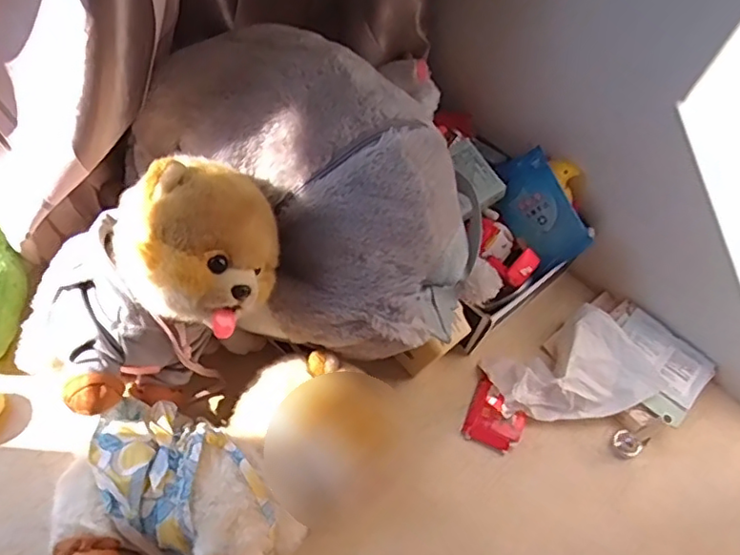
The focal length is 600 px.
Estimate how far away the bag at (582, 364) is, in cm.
63.9
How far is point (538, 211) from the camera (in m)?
0.624
